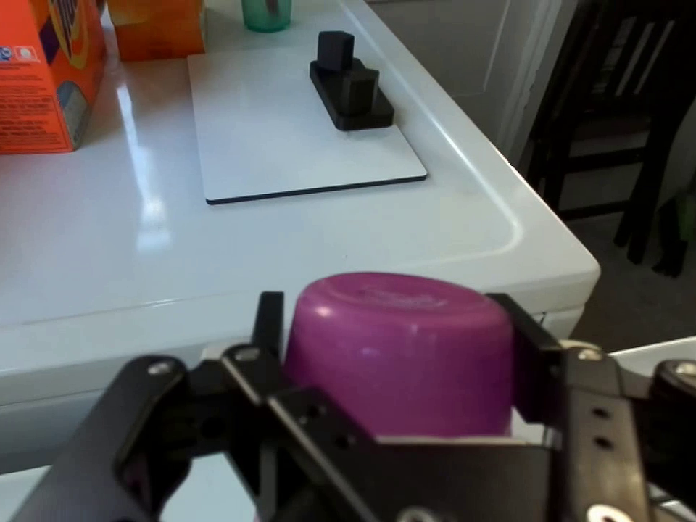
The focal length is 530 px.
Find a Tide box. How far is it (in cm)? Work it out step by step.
Position in the image: (156, 24)
Endpoints: (114, 30), (204, 30)
Size in pixels = 204 − 114 = 90 px
Actual size ≈ 10.5 cm
Distance = focal length × actual size / size in pixels = 530 × 10.5 / 90 = 61.8 cm
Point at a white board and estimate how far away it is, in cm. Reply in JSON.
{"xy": [275, 151], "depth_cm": 50.7}
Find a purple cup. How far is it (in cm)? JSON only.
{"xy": [402, 339], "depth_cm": 12.0}
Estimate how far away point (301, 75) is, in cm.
62.2
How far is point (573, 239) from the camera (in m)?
0.418
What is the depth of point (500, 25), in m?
1.255
